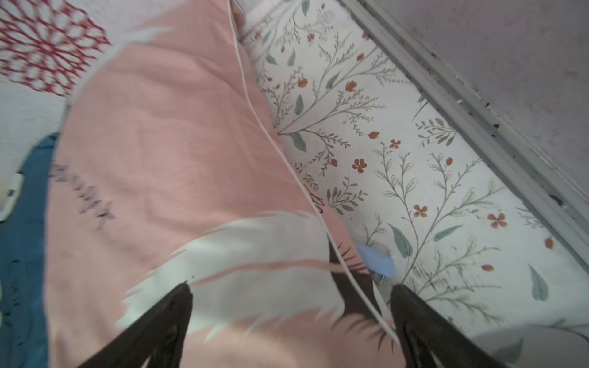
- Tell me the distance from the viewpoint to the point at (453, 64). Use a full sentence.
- From the look of it, the point at (453, 64) is 26.7 centimetres from the camera.
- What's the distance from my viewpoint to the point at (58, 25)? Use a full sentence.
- The range from the camera to the point at (58, 25) is 32.2 centimetres.
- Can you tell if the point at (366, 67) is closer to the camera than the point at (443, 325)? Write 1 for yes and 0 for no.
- 0
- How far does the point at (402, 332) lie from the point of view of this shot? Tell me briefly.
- The point at (402, 332) is at a depth of 8.7 centimetres.
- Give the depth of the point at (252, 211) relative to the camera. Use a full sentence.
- The distance from the camera to the point at (252, 211) is 15.6 centimetres.
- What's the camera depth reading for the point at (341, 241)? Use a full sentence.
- In camera coordinates, the point at (341, 241) has a depth of 18.4 centimetres.
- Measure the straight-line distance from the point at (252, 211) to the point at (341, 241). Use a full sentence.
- The actual distance between the point at (252, 211) and the point at (341, 241) is close to 8.5 centimetres.
